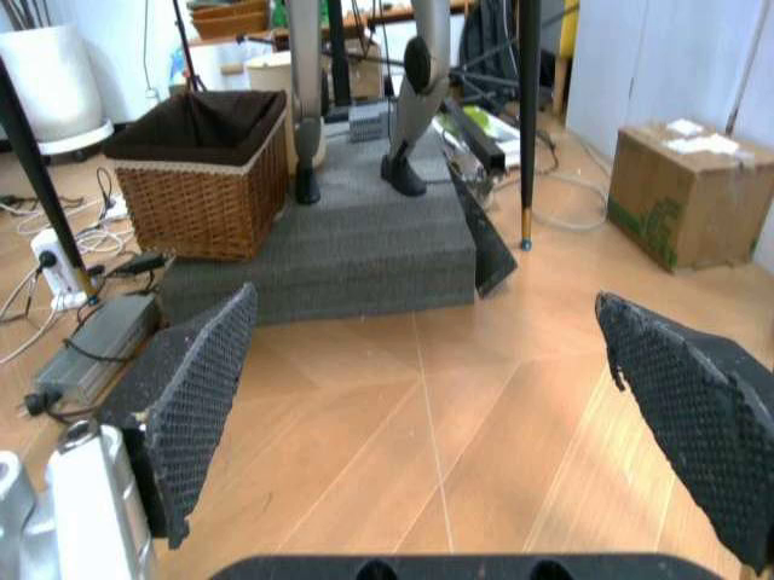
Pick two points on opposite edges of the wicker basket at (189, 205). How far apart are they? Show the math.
Real size ≈ 42.5 cm
Endpoints: (131, 221), (287, 179)
Size in the image = √((287 − 131)² + (221 − 179)²) = 162 px
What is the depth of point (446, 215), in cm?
104.9
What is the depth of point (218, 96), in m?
1.209
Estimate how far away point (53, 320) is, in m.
1.105
